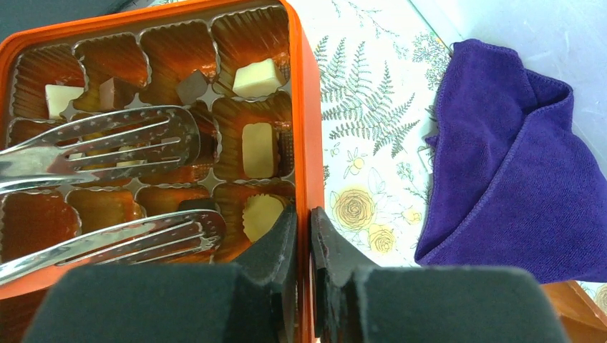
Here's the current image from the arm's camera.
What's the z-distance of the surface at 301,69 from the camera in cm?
Approx. 13.3 cm

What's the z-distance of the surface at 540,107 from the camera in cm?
Approx. 30.5 cm

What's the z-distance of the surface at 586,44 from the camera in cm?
Approx. 25.3 cm

